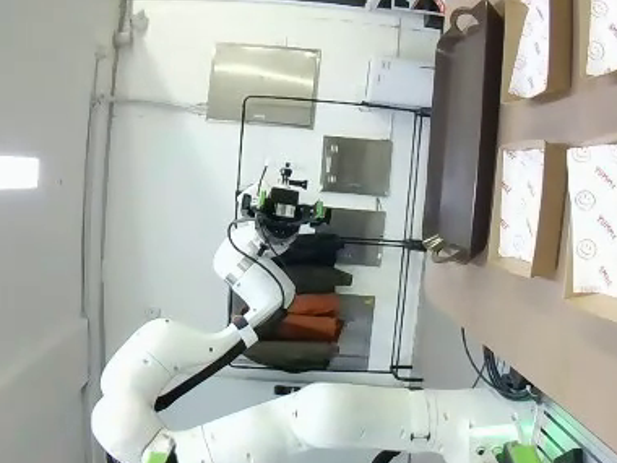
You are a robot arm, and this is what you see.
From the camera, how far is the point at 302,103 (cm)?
Depth: 451.7 cm.
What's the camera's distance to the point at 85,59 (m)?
It's roughly 3.822 m from the lens.
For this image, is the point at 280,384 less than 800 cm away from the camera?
Yes
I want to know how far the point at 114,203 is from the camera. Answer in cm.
About 446.3 cm from the camera.
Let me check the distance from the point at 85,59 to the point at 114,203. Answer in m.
Just about 1.183 m.
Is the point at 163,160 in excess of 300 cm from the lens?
Yes
